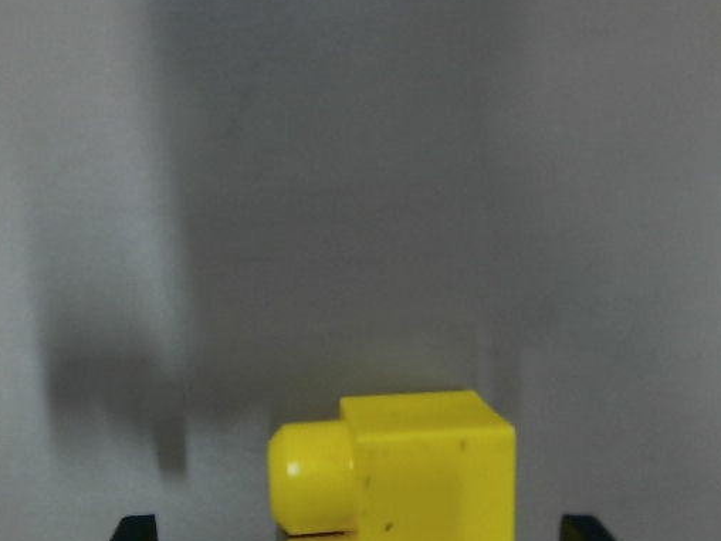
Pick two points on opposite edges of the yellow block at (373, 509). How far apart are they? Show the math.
Real size ≈ 5.7 cm
Endpoints: (271, 509), (514, 509)
Size in pixels = 514 - 271 = 243 px
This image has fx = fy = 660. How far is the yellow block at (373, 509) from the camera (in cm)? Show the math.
Distance = focal length × real size / size in pixels = 660 × 5.7 / 243 = 15.5 cm
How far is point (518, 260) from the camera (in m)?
0.18
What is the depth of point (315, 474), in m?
0.16
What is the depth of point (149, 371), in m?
0.17
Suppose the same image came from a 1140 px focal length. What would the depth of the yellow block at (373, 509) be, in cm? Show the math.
Distance = focal length × real size / size in pixels = 1140 × 5.7 / 243 = 26.7 cm
